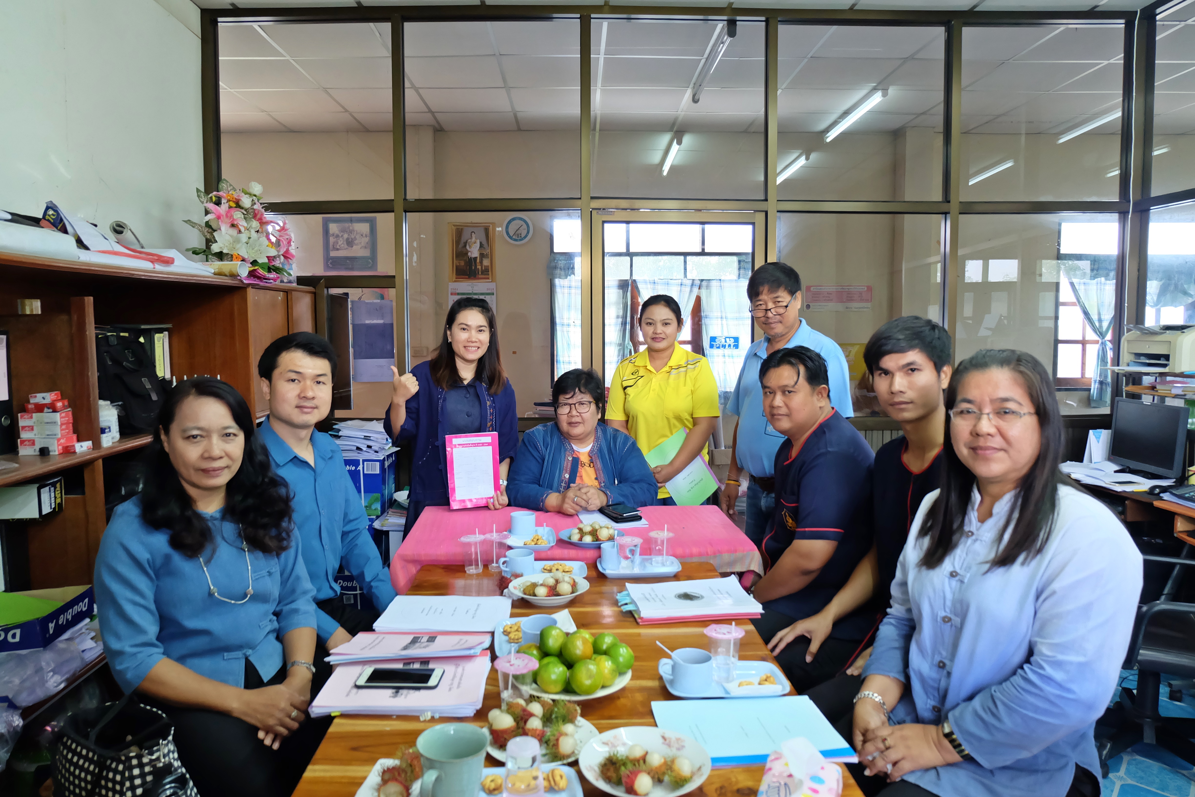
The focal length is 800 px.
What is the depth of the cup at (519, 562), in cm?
223.3
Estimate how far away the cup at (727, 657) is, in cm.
158.7
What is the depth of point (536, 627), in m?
1.690
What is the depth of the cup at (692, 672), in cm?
155.1
